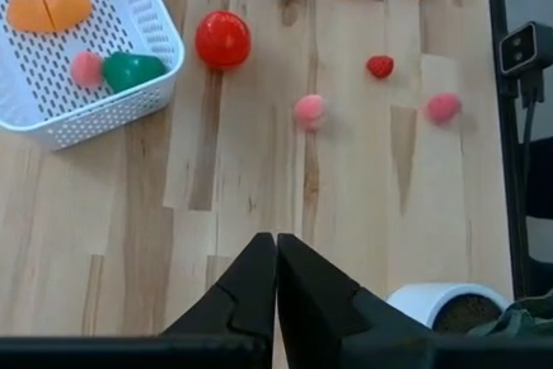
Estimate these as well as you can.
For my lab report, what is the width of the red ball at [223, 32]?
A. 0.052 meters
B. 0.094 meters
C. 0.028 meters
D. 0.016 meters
A
